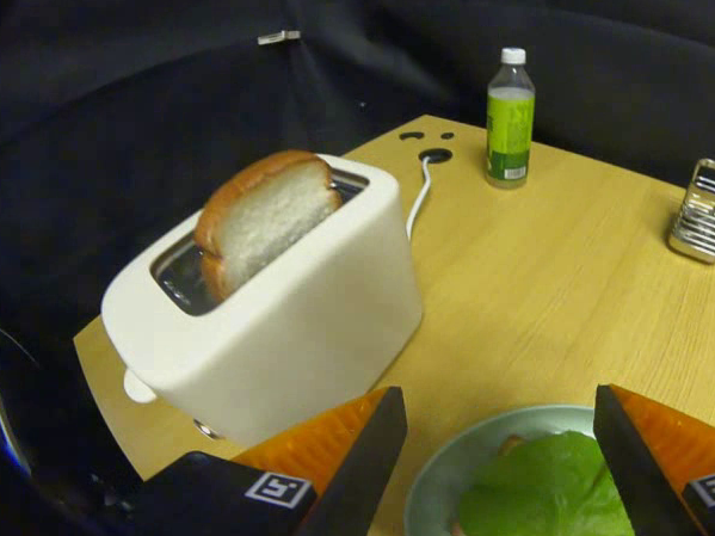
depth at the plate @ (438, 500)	8 in.
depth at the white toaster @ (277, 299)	7 in.
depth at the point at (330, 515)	3 in.
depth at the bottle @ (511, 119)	17 in.
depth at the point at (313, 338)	9 in.
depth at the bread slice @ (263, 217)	8 in.
